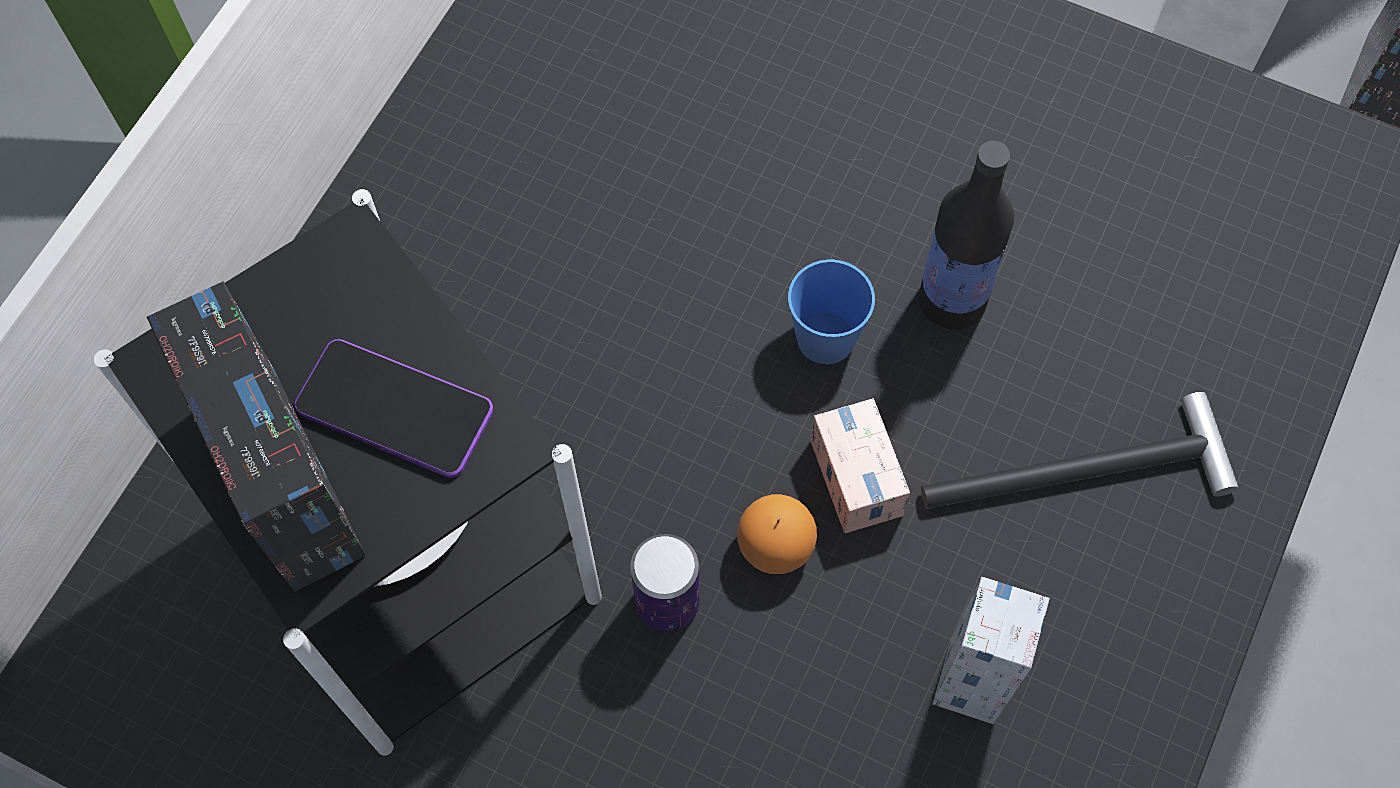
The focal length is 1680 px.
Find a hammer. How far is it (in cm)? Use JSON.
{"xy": [1103, 463], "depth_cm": 176.0}
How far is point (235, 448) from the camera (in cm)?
119.8
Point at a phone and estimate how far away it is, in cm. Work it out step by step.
Pixel: (394, 408)
Endpoints: (310, 373), (477, 441)
Size in the image = sqrt((477 - 310)^2 + (441 - 373)^2) = 180 px
True size ≈ 15.4 cm
Distance from the camera = focal length * true size / size in the image = 1680 * 15.4 / 180 = 143.7 cm
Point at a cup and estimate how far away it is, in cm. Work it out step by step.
Pixel: (829, 309)
Endpoints: (822, 260), (844, 357)
Size in the image = sqrt((844 - 822)^2 + (357 - 260)^2) = 99 px
True size ≈ 10.7 cm
Distance from the camera = focal length * true size / size in the image = 1680 * 10.7 / 99 = 181.6 cm
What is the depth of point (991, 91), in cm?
197.9
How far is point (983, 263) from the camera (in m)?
1.715
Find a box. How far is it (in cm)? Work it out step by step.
Pixel: (255, 437)
Endpoints: (186, 299), (322, 576)
Size in the image = sqrt((322 - 186)^2 + (576 - 299)^2) = 309 px
True size ≈ 23.8 cm
Distance from the camera = focal length * true size / size in the image = 1680 * 23.8 / 309 = 129.4 cm
